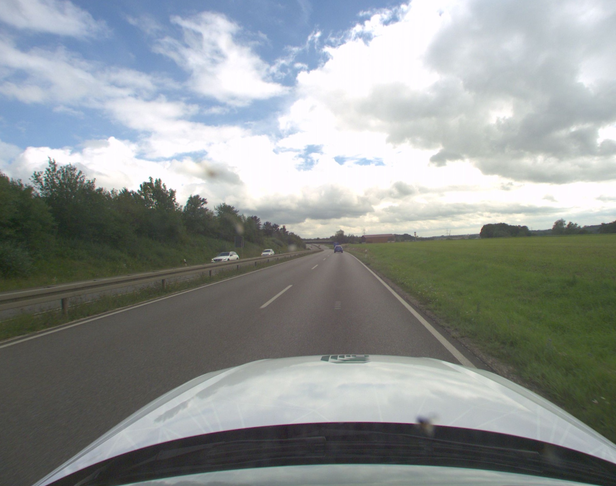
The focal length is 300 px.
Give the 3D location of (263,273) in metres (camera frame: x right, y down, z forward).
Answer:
(-2.47, 1.74, 17.43)

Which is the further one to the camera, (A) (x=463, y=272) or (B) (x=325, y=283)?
(A) (x=463, y=272)

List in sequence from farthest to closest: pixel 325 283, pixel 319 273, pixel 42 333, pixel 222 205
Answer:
pixel 222 205 > pixel 319 273 > pixel 325 283 > pixel 42 333

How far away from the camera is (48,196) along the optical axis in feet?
89.8

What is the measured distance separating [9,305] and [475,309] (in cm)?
932

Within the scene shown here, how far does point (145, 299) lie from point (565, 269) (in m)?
15.1

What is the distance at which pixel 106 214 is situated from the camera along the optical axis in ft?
97.5

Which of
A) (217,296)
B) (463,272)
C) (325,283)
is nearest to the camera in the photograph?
(217,296)

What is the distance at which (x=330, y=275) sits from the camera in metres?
14.9

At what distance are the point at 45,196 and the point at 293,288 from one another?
27.4 meters

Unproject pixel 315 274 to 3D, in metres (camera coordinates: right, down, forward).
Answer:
(0.47, 1.63, 15.49)

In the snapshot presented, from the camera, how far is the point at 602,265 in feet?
33.3

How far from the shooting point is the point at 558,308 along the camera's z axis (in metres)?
6.33

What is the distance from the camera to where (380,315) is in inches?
239

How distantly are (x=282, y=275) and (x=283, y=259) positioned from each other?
56.1 feet

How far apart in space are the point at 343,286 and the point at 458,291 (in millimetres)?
3864

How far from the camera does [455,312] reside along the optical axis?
229 inches

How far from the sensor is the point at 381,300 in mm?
7871

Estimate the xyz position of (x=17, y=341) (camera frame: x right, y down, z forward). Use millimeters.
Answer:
(-5004, 1692, 5768)

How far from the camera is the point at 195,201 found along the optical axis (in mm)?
54234

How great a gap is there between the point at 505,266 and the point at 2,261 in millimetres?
28729

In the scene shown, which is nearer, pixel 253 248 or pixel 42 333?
pixel 42 333

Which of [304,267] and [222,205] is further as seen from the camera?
[222,205]
